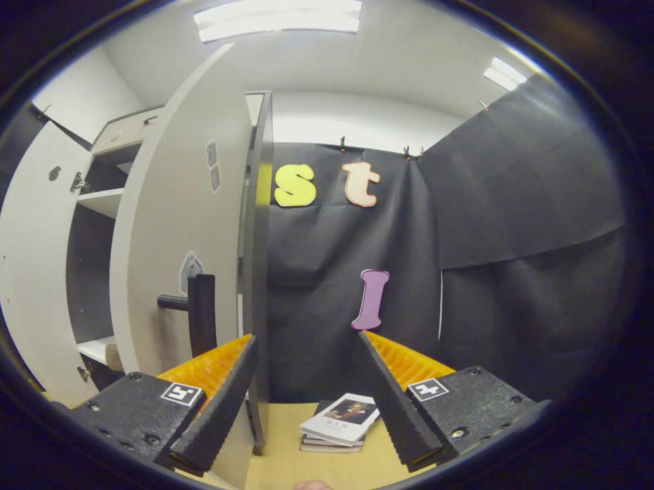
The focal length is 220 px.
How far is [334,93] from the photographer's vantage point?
1580 mm

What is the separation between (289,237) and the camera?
0.846m

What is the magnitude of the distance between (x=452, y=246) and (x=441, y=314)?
1.131 feet

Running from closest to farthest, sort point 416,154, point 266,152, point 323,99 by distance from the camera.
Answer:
1. point 266,152
2. point 416,154
3. point 323,99

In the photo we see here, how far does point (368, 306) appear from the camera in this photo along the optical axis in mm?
843

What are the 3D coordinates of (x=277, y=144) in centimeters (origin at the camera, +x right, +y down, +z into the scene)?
(-23.2, -57.8, 96.9)

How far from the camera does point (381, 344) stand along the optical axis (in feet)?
0.397

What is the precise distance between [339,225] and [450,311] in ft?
2.153

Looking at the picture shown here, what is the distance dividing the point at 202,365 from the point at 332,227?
80.9cm

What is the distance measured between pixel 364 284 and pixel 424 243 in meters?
0.347

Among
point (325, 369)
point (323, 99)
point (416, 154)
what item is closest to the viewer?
point (325, 369)

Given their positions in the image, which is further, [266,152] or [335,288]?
[335,288]

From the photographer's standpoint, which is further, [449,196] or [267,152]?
[449,196]

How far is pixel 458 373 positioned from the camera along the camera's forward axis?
0.228 feet

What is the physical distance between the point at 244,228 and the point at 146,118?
1.587 feet

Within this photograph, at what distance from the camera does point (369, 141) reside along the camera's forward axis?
1.098 meters

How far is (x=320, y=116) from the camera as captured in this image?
146.0 cm

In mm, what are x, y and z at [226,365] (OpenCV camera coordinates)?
(-52, 75, 92)

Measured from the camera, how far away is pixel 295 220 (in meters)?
0.865

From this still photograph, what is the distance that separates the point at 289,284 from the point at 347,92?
6.735 ft

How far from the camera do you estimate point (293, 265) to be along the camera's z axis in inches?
32.33

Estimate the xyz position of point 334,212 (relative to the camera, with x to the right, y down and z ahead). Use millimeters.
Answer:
(35, -152, 896)

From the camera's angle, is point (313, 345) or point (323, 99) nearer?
point (313, 345)
